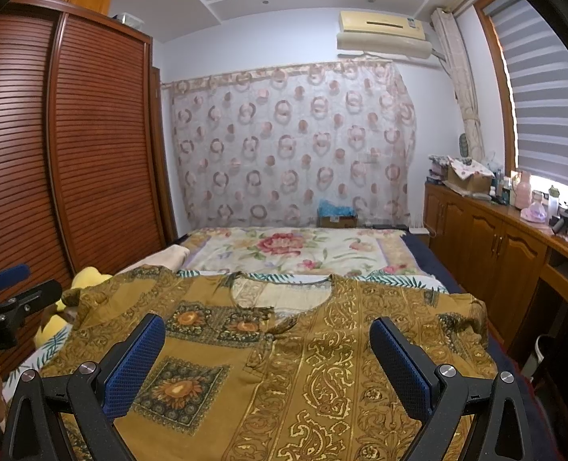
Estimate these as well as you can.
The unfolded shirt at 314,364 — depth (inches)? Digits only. 10.1
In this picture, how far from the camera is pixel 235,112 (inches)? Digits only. 78.9
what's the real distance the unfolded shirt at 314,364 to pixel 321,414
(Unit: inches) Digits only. 2.8
